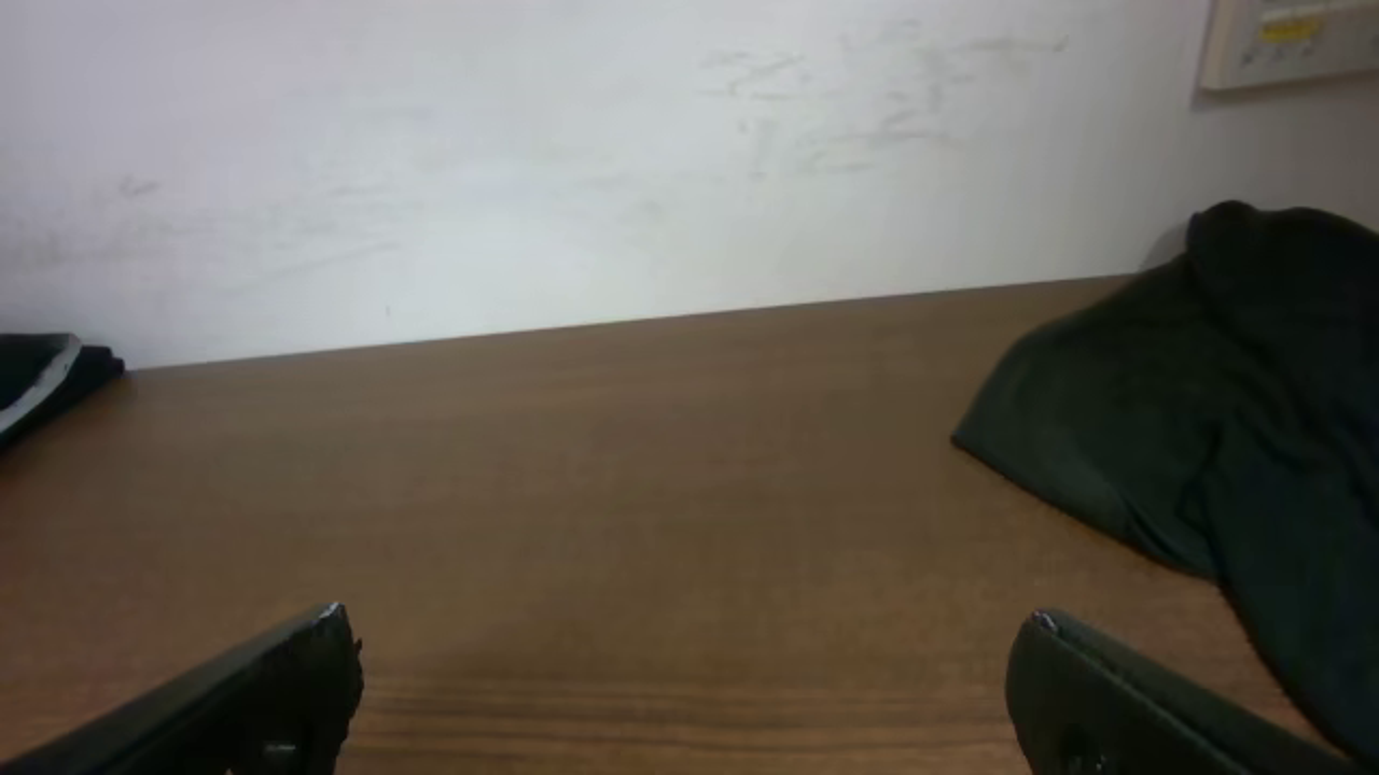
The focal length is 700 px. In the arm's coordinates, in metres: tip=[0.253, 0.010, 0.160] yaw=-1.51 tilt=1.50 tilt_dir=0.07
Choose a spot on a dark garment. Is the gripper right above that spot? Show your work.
Dark garment: at (1175, 412)
Spot straight below the gripper: below the image
Gap right in the image ~ 0.262 m
Gap up in the image ~ 0.277 m
Image right, in the arm's axes = (cos(yaw), sin(yaw)) = (cos(-1.51), sin(-1.51)) = (0.061, -0.998)
Image up, in the arm's axes = (-sin(yaw), cos(yaw)) = (0.998, 0.061)
Move = gap right * image right + gap up * image up = 0.262 * (0.061, -0.998) + 0.277 * (0.998, 0.061) = (0.292, -0.245) m
Goal = tip + move = (0.253, 0.010) + (0.292, -0.245) = (0.545, -0.235) m
Length of the move = sqrt(0.292**2 + (-0.245)**2) = 0.381 m
Lined up (within 0.02 m)? 0.381 >= 0.02, so no
